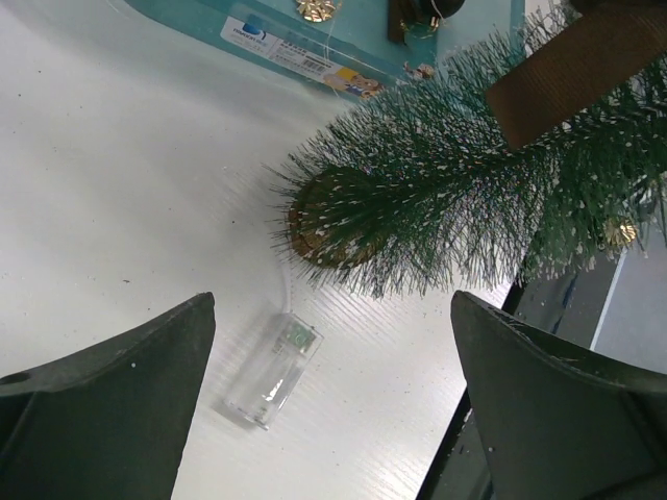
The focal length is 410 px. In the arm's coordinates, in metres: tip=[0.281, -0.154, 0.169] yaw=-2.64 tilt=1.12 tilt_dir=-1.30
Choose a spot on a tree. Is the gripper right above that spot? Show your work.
Tree: at (411, 193)
Going straight down, the gripper lands at: (237, 315)
Offset right in the picture ≈ 0.063 m
Offset up in the picture ≈ 0.060 m
Picture right, in the arm's axes = (cos(yaw), sin(yaw)) = (cos(-2.64), sin(-2.64)) = (-0.877, -0.481)
Picture up, in the arm's axes = (-sin(yaw), cos(yaw)) = (0.481, -0.877)
Move = offset right × picture right + offset up × picture up = 0.063 × (-0.877, -0.481) + 0.060 × (0.481, -0.877) = (-0.026, -0.083) m
Target = tip + move = (0.281, -0.154) + (-0.026, -0.083) = (0.255, -0.237) m
Length of the move = √((-0.026)² + (-0.083)²) = 0.087 m
Lined up (within 0.02 m)? 0.087 ≥ 0.02, so no
